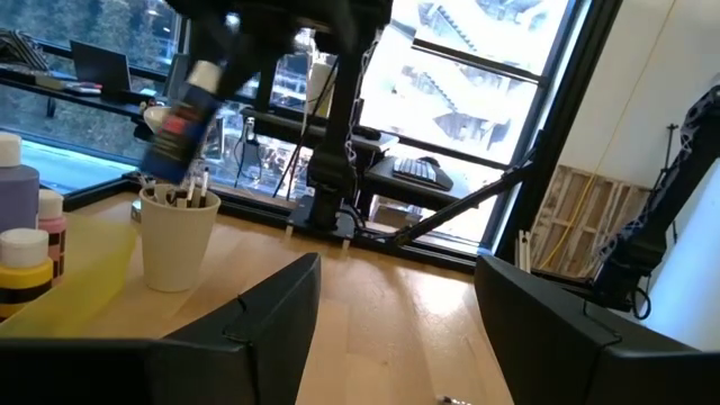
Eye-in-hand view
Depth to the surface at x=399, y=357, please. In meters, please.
about 0.415 meters

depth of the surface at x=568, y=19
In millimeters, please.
about 3033 millimeters

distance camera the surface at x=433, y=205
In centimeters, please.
about 108.5 centimeters

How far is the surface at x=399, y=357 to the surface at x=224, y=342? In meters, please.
about 0.394 meters

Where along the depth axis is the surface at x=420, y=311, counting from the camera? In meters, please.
about 0.526 meters

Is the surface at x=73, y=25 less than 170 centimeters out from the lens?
no

